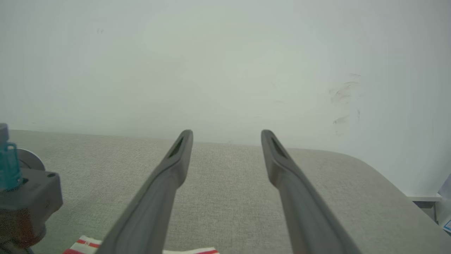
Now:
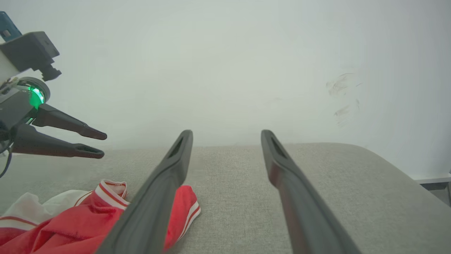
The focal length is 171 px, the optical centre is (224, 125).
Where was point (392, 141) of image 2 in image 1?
[387, 156]
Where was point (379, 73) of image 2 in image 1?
[384, 86]
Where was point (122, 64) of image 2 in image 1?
[119, 45]
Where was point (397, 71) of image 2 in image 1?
[401, 85]
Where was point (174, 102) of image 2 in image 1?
[170, 91]
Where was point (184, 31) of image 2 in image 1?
[188, 17]
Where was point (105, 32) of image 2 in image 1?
[104, 9]
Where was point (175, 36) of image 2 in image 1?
[178, 21]
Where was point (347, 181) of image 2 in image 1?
[343, 194]
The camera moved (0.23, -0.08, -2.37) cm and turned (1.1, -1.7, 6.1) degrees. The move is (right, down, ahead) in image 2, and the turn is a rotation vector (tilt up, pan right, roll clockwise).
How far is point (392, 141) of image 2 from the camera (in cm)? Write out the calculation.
Match in image 1: (387, 156)
Lens distortion: too large to triangulate
Estimated depth ~ 60.7 cm
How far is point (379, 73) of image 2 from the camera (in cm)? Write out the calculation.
Match in image 1: (384, 86)
Lens distortion: too large to triangulate
Estimated depth ~ 51.9 cm
